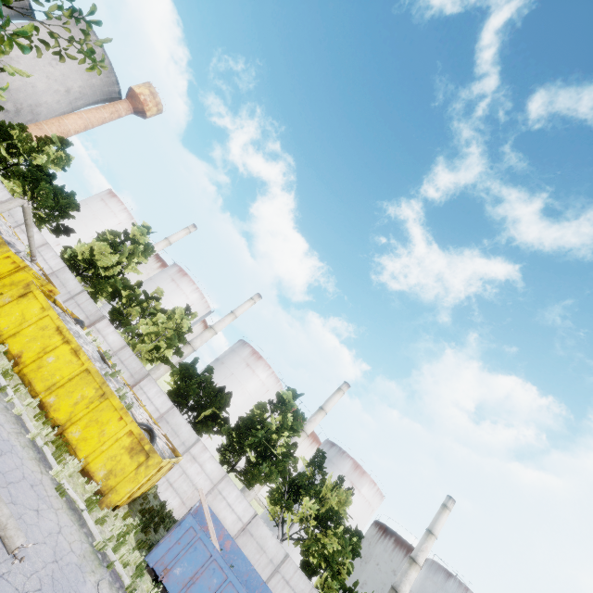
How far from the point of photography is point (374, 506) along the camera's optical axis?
47250 millimetres

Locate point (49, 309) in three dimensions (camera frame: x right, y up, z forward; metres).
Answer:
(-12.49, -0.68, 14.99)

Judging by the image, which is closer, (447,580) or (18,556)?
(18,556)

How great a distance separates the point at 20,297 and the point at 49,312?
1.76 metres

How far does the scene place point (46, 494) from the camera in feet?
32.0

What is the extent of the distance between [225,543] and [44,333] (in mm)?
14153

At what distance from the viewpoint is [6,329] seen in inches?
563

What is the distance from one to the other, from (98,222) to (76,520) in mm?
64991

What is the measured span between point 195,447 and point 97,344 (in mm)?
9071

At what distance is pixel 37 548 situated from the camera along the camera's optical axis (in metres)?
7.93

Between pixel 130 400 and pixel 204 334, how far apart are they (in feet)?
129

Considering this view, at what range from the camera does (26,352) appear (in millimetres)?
14008

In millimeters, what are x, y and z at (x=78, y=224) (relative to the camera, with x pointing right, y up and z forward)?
(-43742, 14395, 59438)

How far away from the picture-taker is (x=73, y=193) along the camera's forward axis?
31.1 m

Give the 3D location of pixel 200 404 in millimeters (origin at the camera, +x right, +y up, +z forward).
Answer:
(-8000, -9005, 24734)

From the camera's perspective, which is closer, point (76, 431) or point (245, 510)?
point (76, 431)

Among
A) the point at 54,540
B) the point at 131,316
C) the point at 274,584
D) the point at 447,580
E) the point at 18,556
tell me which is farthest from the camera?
the point at 447,580

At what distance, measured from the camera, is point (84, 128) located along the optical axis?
7212cm

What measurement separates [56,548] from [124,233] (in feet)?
81.2

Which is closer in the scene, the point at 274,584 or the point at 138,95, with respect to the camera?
the point at 274,584

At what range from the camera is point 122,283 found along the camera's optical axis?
97.3ft

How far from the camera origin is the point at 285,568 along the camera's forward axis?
17.5 metres

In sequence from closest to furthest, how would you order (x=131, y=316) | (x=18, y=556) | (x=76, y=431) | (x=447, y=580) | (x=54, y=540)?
(x=18, y=556) → (x=54, y=540) → (x=76, y=431) → (x=131, y=316) → (x=447, y=580)
